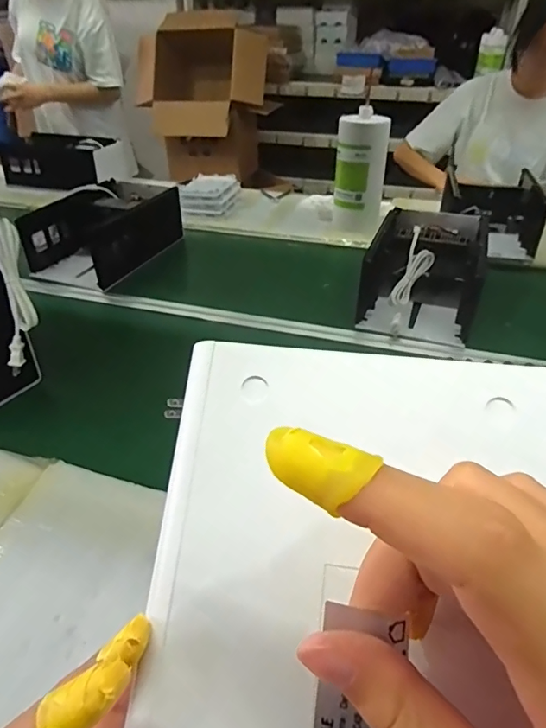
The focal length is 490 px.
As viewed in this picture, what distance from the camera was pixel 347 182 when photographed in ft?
4.086

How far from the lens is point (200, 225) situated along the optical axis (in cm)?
132.8

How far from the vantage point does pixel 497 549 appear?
0.086m

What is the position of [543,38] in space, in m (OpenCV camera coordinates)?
(0.700, -0.841, 1.256)

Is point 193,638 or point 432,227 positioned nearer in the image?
point 193,638

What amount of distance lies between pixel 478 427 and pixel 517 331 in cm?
117.2

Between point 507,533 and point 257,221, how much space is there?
1.349 meters

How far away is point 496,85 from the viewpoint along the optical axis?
149.8 centimetres

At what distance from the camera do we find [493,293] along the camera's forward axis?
122.0 centimetres

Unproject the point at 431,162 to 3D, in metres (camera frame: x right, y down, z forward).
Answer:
(0.534, -0.679, 1.636)

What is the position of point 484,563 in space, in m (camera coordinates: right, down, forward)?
(0.037, 0.035, 0.086)

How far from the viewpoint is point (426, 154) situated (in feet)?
5.365

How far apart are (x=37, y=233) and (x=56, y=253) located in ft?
0.210

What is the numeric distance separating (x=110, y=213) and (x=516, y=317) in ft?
3.317

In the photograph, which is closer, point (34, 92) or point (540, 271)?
point (540, 271)

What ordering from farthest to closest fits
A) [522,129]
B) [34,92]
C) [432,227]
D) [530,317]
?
[34,92], [522,129], [530,317], [432,227]

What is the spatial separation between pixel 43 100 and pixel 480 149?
151.2 centimetres

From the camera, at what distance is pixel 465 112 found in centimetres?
155.7

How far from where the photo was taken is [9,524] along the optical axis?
57.3 centimetres

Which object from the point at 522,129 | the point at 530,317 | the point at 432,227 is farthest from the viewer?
the point at 522,129

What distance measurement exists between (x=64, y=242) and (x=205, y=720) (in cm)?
120.0

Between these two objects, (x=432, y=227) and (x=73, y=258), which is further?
(x=73, y=258)

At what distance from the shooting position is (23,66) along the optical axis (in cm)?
172.6
